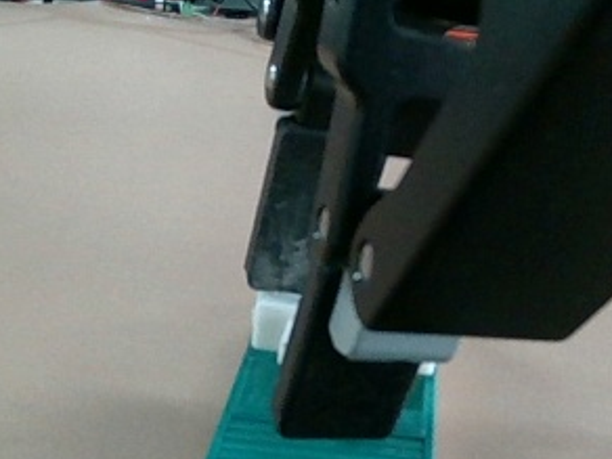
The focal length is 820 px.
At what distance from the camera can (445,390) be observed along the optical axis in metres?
0.22

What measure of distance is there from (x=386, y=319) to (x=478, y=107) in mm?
34

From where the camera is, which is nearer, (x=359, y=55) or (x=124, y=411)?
(x=359, y=55)

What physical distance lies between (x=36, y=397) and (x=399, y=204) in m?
0.14

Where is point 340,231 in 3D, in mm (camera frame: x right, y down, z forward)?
(5, 0, 126)

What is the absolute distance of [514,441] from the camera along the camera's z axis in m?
0.20

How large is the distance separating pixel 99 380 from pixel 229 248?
0.09 metres

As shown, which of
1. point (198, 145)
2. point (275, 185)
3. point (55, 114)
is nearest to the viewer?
point (275, 185)

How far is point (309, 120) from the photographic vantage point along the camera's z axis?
6.42 inches

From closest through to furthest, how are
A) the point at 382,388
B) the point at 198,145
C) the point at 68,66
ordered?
the point at 382,388 < the point at 198,145 < the point at 68,66

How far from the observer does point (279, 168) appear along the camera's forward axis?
165 millimetres

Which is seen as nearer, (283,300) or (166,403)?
(283,300)

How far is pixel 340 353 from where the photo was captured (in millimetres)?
131

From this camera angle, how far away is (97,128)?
0.41 m

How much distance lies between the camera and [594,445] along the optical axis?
0.657 ft

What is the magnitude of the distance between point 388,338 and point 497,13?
0.167ft

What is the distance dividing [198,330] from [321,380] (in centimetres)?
11.3

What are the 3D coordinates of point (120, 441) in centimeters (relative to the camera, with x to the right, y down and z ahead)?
(-4.5, 5.2, 19.9)

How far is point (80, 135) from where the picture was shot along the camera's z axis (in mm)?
396

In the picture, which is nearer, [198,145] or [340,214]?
[340,214]

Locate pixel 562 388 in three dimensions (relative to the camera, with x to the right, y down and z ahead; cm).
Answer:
(7.2, 4.5, 22.2)

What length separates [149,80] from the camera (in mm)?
486
